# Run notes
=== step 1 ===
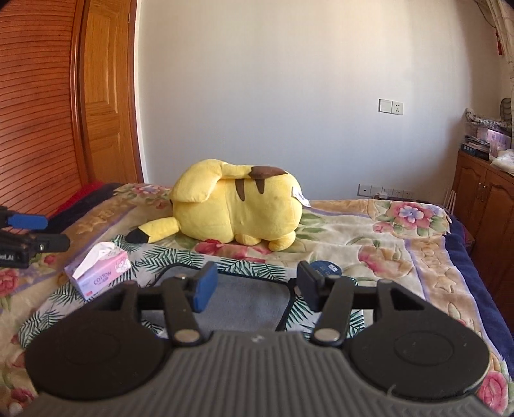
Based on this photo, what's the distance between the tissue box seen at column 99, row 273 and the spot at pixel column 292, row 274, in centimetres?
Roughly 41.9 cm in a straight line.
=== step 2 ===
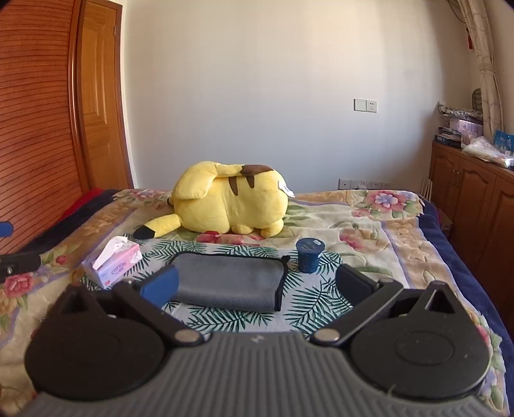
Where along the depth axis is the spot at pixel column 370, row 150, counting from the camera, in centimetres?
Around 147.6 cm.
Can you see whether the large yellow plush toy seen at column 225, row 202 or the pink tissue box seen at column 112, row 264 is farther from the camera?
The large yellow plush toy, I'd say.
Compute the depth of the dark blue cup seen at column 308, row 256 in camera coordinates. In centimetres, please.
About 50.2 cm from the camera.
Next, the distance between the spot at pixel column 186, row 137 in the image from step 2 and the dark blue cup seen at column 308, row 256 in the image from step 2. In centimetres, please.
Straight line: 147.1 cm.
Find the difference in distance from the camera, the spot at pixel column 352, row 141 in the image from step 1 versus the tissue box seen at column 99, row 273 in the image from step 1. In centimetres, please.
Just about 95.1 cm.
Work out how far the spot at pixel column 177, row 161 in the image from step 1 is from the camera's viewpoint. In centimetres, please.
173.5 cm or so.
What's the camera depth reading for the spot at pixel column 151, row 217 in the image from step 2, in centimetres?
83.9 cm from the camera.
